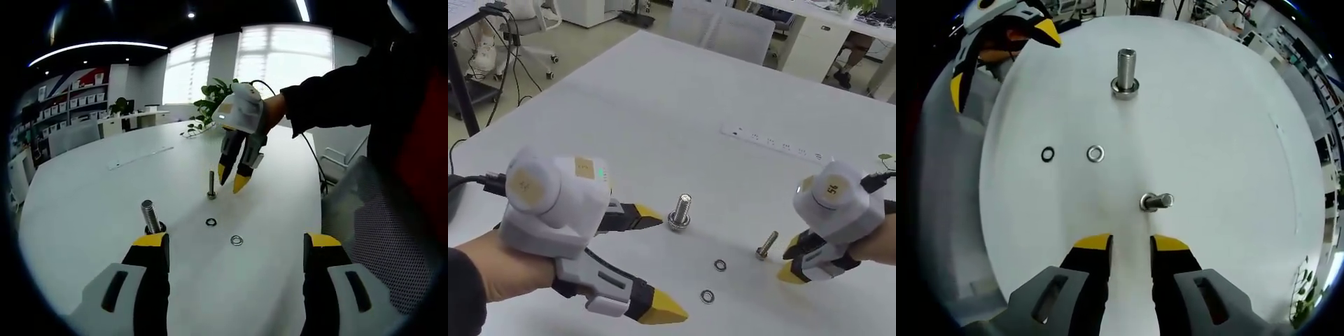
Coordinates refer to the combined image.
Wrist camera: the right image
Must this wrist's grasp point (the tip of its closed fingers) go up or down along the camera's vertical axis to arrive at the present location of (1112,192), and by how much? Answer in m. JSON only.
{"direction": "up", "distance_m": 0.041}

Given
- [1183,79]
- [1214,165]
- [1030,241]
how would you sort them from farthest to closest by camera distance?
[1183,79]
[1214,165]
[1030,241]

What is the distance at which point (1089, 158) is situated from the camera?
154mm

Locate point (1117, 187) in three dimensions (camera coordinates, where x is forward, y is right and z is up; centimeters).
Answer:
(14.8, -0.8, -1.6)

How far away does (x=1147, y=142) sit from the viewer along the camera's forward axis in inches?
6.36

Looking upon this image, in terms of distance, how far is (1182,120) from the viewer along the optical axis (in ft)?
0.56

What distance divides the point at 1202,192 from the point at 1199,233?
0.153ft

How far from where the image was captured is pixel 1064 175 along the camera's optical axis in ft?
0.49

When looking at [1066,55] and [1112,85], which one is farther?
[1066,55]

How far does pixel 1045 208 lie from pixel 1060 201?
0.02 m

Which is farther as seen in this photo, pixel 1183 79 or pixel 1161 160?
pixel 1183 79

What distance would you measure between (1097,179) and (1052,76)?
19.1 centimetres

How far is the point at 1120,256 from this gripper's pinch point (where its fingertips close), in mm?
25

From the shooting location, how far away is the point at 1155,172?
15.3 cm

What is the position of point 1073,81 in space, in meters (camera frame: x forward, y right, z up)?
(0.183, -0.076, 0.134)

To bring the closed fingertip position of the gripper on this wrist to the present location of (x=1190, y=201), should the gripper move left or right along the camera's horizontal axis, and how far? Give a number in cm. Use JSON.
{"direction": "right", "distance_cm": 6.7}

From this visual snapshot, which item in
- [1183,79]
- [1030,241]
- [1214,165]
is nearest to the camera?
[1030,241]

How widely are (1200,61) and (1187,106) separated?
15.9 centimetres

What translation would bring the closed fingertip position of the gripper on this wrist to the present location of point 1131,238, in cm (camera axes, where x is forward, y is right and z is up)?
(1.1, 0.2, -0.4)

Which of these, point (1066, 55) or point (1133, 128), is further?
point (1066, 55)

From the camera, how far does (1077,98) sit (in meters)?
0.17

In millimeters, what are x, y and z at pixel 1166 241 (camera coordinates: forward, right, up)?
(90, 28, -47)

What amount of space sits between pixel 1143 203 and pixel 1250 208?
15.6 centimetres

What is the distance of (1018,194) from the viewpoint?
0.464ft

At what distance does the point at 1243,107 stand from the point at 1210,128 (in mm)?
121

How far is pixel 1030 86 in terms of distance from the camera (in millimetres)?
182

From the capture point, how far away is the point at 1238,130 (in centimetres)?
17.5
